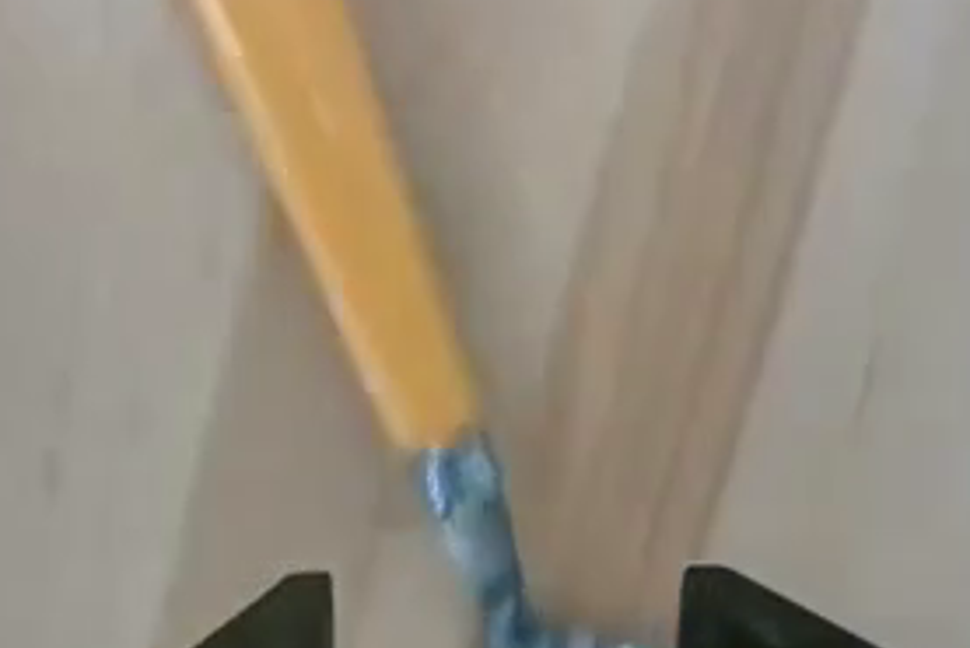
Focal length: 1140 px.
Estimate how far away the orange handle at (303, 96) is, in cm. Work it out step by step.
True span ~ 1.7 cm
Endpoints: (245, 122), (367, 68)
Apparent span = sqrt((367 - 245)**2 + (122 - 68)**2) = 133 px
Distance = focal length * true span / apparent span = 1140 * 1.7 / 133 = 14.6 cm
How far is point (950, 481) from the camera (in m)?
0.18
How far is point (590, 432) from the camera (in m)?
0.17
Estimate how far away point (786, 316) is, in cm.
16.9
